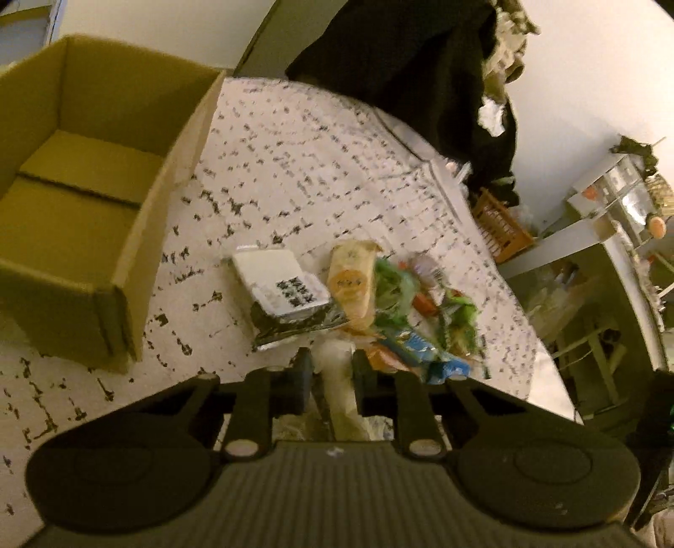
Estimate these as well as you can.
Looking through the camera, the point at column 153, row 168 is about 21.7 centimetres away.
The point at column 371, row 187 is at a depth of 37.2 centimetres.
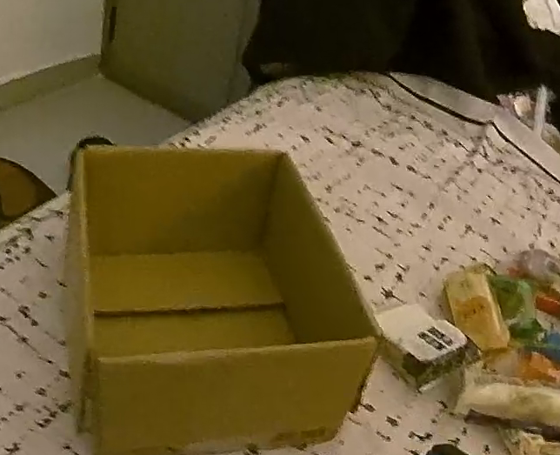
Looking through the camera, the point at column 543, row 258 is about 56.3 centimetres away.
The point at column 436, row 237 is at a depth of 60.9 centimetres.
